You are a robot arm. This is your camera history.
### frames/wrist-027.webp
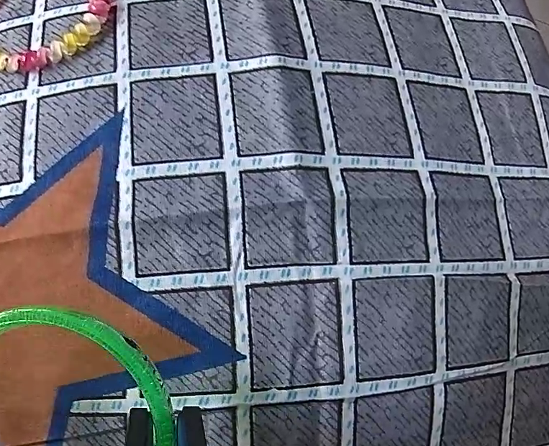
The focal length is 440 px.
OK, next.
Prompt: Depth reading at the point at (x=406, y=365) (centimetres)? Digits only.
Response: 15.8

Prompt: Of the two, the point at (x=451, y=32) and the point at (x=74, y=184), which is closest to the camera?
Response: point at (x=74, y=184)

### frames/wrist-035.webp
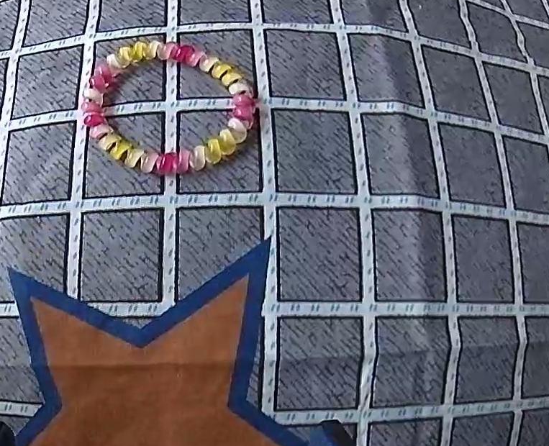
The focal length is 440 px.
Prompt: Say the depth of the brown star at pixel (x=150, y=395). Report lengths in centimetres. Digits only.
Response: 15.6

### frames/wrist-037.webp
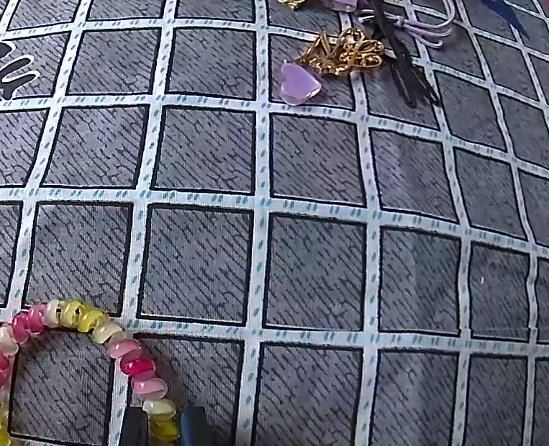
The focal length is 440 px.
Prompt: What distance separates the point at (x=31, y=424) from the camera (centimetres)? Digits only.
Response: 11.3

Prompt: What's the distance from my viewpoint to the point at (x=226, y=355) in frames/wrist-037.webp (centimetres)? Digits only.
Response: 13.1

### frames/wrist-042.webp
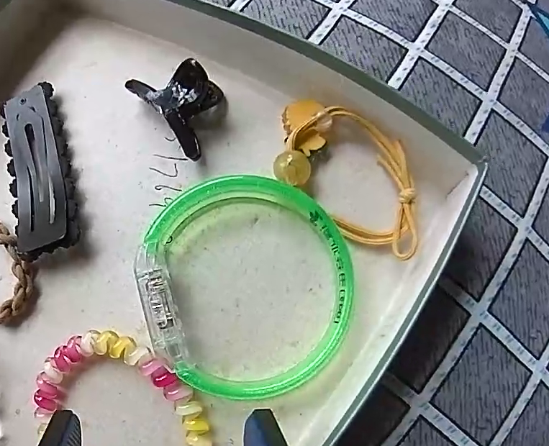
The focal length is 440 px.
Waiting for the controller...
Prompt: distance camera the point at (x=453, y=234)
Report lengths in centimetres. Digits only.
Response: 13.6

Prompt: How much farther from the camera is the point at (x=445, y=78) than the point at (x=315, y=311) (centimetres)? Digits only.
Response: 2.9

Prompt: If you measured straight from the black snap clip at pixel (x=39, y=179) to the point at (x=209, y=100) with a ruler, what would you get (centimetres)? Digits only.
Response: 7.6

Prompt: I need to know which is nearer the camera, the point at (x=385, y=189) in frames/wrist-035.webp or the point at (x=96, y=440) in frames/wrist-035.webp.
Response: point at (x=96, y=440) in frames/wrist-035.webp

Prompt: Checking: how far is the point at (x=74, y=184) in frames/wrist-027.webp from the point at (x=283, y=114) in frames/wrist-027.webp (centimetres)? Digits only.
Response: 8.5

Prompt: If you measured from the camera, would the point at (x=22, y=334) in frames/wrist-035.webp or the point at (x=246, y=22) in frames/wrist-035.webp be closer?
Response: point at (x=22, y=334) in frames/wrist-035.webp

